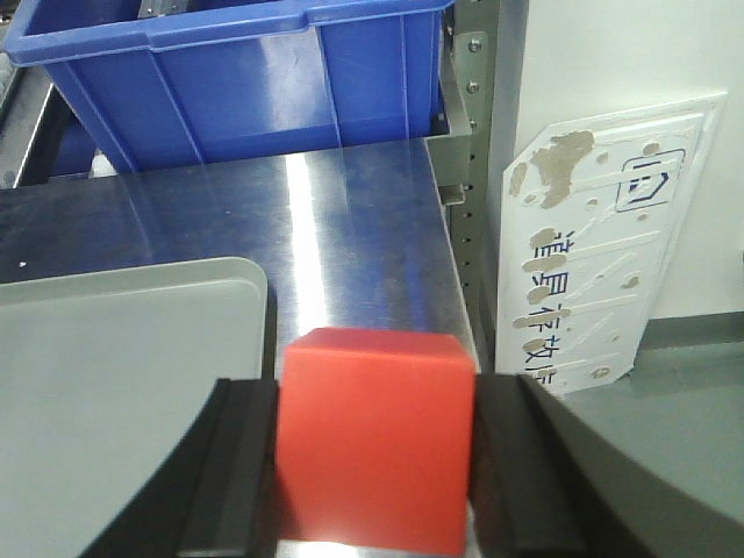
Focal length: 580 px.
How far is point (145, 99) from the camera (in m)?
0.492
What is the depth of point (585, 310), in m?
1.020
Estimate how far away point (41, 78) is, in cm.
66.5
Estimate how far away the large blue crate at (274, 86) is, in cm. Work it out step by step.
Physical size ~ 31.6 cm
Edges: (57, 86), (437, 86)
Size in pixels = 437 - 57 = 380 px
Depth = focal length * physical size / size in pixels = 580 * 31.6 / 380 = 48.2 cm
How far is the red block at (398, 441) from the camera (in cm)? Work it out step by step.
Physical size ~ 3.2 cm
Edges: (278, 434), (470, 446)
Size in pixels = sqrt((470 - 278)**2 + (446 - 434)**2) = 192 px
Depth = focal length * physical size / size in pixels = 580 * 3.2 / 192 = 9.7 cm
